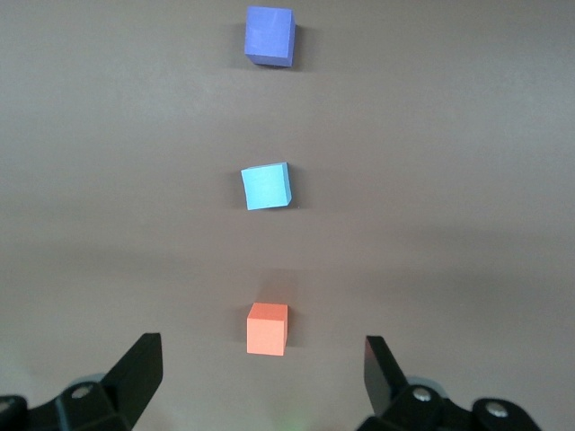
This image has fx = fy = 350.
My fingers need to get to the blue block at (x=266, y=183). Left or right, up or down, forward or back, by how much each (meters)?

0.020 meters left, 0.068 meters up and 0.348 meters forward

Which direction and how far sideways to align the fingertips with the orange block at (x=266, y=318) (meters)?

0.024 meters left

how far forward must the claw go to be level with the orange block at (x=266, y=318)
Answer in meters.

0.387 meters

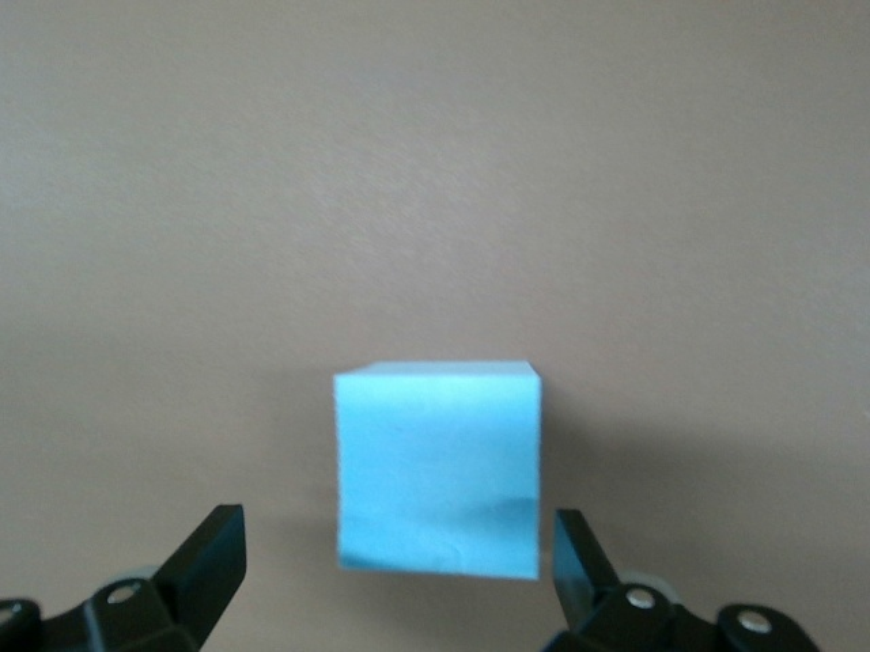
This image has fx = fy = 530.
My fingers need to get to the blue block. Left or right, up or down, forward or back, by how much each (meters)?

0.011 meters right, 0.027 meters up and 0.003 meters back

